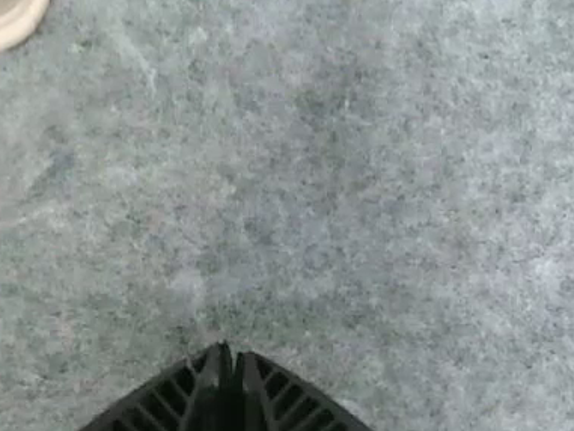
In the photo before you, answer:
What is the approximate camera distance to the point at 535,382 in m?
0.158

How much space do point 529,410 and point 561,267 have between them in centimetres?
3.5

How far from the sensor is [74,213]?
14.4cm

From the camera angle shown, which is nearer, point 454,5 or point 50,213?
point 50,213

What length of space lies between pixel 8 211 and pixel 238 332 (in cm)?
5.5

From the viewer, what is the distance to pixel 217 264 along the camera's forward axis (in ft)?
0.487

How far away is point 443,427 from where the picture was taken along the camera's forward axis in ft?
0.494

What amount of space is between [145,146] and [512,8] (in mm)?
103

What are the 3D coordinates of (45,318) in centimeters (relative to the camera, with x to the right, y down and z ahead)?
(-4.9, 2.1, 13.7)

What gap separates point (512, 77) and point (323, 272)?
7.3 centimetres

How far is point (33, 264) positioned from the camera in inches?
5.49

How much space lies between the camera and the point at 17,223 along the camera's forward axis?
0.462 ft

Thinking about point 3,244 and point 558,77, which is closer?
point 3,244

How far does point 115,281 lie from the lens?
0.142m

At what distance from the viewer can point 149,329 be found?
141 millimetres

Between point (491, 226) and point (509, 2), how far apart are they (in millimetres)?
62

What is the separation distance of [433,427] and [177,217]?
7.3cm

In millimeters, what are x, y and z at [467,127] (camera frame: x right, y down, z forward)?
(44, -22, 172)

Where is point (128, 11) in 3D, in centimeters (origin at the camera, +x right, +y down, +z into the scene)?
(-3.7, -4.7, 15.9)

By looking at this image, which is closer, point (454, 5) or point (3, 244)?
point (3, 244)

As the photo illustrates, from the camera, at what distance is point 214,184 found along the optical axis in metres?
0.153
